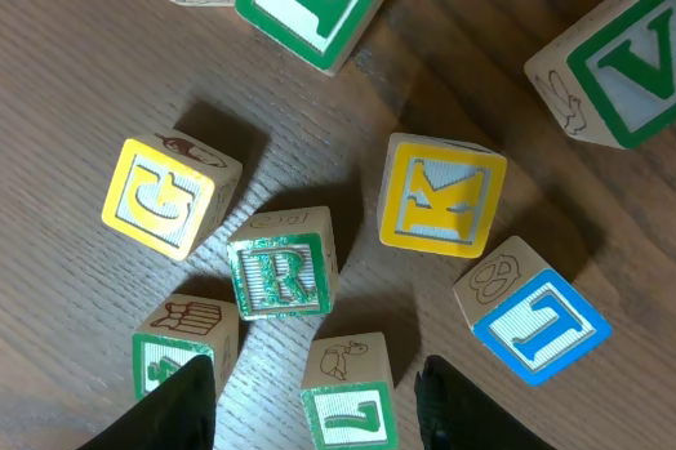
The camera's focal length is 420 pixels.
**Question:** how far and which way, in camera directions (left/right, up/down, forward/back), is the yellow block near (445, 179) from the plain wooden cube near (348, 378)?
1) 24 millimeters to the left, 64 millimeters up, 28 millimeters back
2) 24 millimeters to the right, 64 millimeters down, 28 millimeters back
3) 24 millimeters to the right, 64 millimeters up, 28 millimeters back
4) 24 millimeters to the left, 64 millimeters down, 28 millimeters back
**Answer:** 3

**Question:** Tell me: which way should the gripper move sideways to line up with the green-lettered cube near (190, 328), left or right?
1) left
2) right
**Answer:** 1

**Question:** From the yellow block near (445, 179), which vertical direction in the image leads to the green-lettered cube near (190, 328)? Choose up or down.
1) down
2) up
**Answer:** 1

